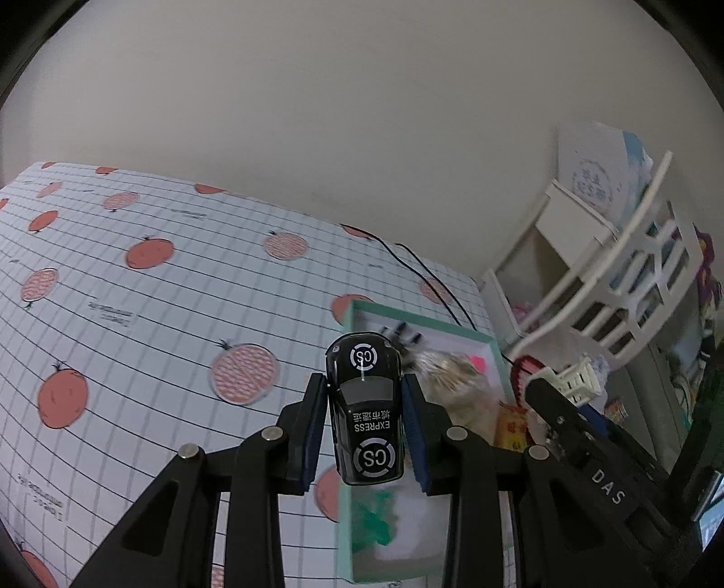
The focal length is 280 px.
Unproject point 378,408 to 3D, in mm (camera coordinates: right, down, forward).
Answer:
(7, 38, 103)

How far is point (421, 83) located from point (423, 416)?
518 millimetres

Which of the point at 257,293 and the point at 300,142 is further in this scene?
the point at 300,142

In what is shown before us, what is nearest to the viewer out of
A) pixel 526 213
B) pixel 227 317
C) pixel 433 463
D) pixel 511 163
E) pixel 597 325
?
pixel 433 463

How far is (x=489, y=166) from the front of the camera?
45.7 centimetres

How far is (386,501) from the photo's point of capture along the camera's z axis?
20.7cm

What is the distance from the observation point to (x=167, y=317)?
0.242 metres

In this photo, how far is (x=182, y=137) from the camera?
1.305 feet

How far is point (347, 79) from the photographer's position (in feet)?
1.169

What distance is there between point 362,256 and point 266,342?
0.235 m

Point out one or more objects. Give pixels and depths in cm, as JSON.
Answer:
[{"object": "black toy car", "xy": [367, 407], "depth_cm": 10.2}]

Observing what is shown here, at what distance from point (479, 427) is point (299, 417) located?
0.777ft

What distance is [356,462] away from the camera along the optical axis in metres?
0.098

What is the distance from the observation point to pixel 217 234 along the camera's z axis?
0.354m

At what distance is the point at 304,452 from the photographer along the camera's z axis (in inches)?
2.78

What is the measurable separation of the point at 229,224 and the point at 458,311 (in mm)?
397

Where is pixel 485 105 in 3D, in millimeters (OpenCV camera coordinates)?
(231, -381, 371)

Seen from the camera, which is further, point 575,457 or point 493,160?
point 493,160
